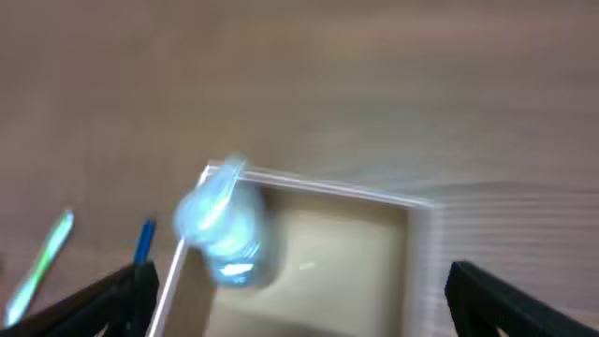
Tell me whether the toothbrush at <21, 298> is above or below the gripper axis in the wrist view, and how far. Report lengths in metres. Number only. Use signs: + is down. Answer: +0.203
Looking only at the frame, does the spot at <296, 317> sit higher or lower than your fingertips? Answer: Lower.
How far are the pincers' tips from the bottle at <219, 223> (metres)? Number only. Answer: 0.096
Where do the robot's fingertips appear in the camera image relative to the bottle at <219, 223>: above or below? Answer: Below.
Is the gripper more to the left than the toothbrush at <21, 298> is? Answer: No.
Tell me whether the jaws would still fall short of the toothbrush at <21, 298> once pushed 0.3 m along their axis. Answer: No.
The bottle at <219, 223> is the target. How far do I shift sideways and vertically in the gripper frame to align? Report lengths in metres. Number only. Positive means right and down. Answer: -0.046, +0.033
